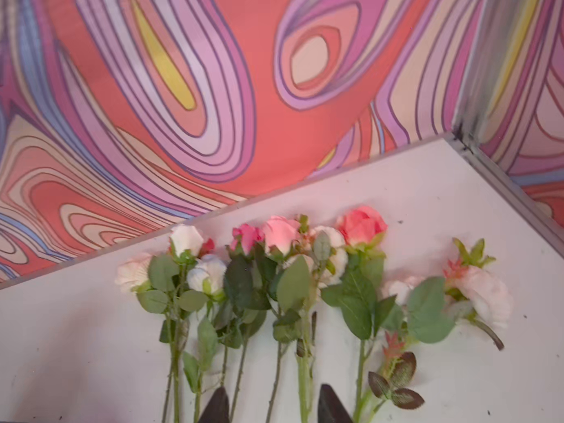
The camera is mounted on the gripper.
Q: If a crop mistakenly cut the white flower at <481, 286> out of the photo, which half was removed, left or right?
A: right
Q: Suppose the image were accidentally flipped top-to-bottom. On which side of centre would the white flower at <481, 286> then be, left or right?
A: right
